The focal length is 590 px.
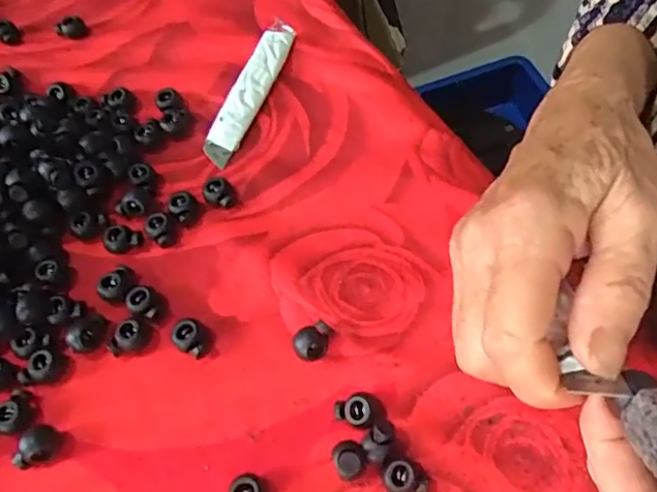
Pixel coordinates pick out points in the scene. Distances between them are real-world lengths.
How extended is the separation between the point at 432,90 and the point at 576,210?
20.73 inches

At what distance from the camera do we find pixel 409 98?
344mm

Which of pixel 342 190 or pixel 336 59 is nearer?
pixel 342 190

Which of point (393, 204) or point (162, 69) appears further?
point (162, 69)

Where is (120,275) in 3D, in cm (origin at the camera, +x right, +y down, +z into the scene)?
(-10.2, 1.4, 29.3)

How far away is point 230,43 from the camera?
1.255ft

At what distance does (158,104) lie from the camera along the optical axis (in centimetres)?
35.2

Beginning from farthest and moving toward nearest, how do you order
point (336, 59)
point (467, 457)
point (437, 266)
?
point (336, 59) > point (437, 266) > point (467, 457)

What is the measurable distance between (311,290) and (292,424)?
0.061m

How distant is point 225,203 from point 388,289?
10.0cm

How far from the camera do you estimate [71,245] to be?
31.5 cm

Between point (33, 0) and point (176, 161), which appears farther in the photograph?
point (33, 0)

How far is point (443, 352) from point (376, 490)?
0.214ft

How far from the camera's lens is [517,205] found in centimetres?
18.9

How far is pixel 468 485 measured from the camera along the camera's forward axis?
0.781ft

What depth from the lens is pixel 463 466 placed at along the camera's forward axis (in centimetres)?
24.1

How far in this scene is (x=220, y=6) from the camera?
1.358 ft

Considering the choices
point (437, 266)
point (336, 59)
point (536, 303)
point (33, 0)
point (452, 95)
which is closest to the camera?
point (536, 303)

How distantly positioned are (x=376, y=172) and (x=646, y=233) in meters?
0.156

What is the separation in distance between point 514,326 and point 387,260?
0.361 feet

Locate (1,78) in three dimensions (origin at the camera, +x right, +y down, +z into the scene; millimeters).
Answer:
(-200, -103, 366)

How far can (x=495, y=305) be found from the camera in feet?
0.621

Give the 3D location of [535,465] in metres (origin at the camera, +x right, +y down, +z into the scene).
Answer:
(0.085, 0.089, 0.239)
